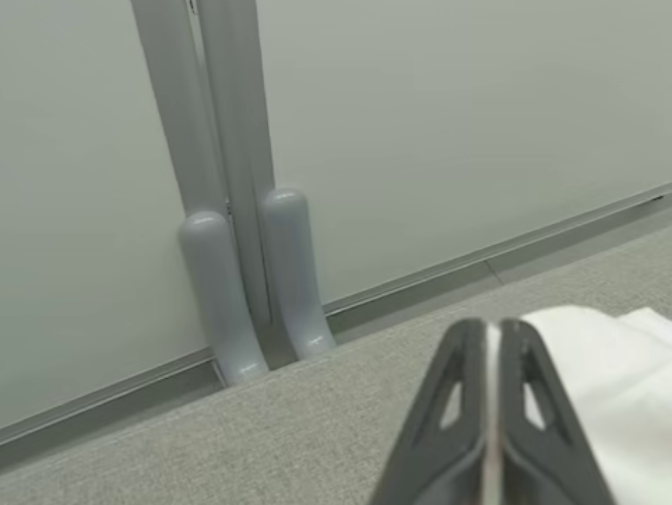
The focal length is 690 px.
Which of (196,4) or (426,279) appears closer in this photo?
(196,4)

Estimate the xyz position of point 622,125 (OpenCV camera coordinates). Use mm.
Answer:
(325, -147, 744)

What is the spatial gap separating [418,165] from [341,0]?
7.26 inches

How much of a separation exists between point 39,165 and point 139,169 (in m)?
0.064

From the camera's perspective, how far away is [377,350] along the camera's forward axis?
1.087 feet

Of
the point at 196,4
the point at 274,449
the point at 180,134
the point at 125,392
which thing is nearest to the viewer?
the point at 274,449

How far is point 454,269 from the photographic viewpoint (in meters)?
0.760

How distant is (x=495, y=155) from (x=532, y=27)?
0.136 metres

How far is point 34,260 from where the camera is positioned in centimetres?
55.0

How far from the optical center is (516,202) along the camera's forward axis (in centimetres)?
75.3

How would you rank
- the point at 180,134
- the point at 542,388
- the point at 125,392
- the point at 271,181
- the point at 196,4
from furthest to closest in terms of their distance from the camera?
the point at 125,392, the point at 271,181, the point at 180,134, the point at 196,4, the point at 542,388

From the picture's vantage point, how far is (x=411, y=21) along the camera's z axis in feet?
1.804

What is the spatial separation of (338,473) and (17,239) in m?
0.357

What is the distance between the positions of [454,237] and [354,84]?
243 millimetres

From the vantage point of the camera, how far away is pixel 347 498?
26.0cm

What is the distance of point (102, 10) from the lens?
17.99 inches

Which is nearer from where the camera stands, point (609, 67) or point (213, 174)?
point (213, 174)

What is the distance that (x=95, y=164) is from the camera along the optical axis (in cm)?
52.1

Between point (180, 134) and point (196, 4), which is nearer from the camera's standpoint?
point (196, 4)

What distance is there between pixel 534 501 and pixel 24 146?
48.3 cm

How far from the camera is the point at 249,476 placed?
276 mm

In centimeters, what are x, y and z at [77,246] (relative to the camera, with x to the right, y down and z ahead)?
(-18.9, -0.3, 55.7)

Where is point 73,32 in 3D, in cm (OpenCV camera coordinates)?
(-15.6, -13.2, 45.9)
